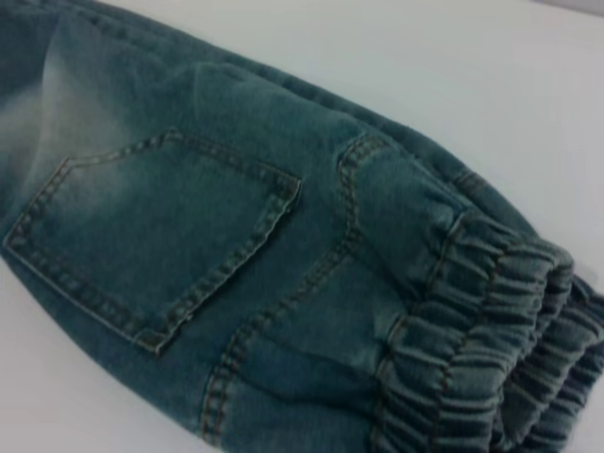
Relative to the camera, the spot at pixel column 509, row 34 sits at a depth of 33.3cm.
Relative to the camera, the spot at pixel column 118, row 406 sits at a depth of 27.8cm.
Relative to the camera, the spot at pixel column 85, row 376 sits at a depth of 29.0cm.
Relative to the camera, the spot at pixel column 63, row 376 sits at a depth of 29.3cm.
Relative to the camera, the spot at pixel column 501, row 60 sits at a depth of 32.6cm.
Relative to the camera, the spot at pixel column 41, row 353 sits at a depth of 30.2cm.
